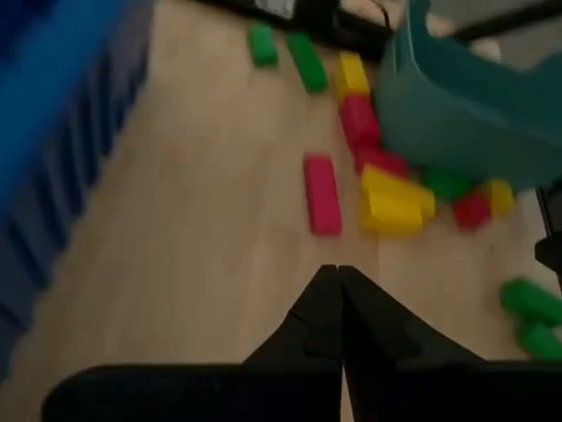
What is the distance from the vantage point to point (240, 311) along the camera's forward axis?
32.7cm

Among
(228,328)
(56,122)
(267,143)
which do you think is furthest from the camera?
(267,143)

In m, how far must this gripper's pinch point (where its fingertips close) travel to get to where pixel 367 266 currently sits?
0.29

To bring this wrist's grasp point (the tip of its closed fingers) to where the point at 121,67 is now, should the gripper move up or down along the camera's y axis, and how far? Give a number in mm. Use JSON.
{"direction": "up", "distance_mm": 124}

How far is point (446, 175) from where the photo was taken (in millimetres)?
445

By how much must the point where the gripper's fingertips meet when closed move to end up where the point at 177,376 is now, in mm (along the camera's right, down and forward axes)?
(-27, -5, -73)

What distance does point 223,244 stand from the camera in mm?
353

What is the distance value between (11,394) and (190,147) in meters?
0.25

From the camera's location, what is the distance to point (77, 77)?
0.521 feet

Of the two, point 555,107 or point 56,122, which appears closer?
point 56,122

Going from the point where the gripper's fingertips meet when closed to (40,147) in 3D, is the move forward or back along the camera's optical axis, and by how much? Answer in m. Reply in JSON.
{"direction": "forward", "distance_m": 0.033}

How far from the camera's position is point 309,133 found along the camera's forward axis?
450 mm

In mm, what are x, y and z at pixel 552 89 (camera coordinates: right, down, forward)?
(369, -165, 490)

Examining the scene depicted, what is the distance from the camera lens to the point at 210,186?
1.241ft

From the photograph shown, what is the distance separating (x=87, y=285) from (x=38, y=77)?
7.80 inches

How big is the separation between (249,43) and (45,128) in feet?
1.31

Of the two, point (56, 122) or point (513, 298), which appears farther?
point (513, 298)

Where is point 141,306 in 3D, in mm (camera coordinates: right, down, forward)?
(-111, 76, 309)

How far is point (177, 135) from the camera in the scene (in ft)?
1.30

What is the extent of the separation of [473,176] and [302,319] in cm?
44.6

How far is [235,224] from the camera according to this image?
36.6 centimetres

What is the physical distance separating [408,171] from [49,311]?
1.246 feet

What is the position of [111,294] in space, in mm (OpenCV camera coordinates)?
(-134, 66, 307)

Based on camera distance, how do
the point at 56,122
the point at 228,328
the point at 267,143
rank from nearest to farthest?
the point at 56,122
the point at 228,328
the point at 267,143

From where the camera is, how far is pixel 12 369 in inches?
10.54

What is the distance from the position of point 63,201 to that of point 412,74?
327 millimetres

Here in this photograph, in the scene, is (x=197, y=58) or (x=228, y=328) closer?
(x=228, y=328)
